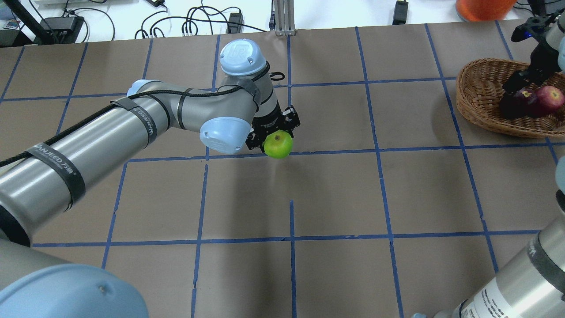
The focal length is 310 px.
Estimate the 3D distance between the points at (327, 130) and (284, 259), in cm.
38.3
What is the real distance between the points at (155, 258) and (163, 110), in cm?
45.1
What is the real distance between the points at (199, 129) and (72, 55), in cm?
88.6
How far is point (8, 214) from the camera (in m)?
0.28
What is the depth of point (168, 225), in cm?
82.1
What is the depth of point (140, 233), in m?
0.81
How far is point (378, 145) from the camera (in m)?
0.88
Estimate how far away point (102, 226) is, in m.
0.83
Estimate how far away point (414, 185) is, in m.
0.83
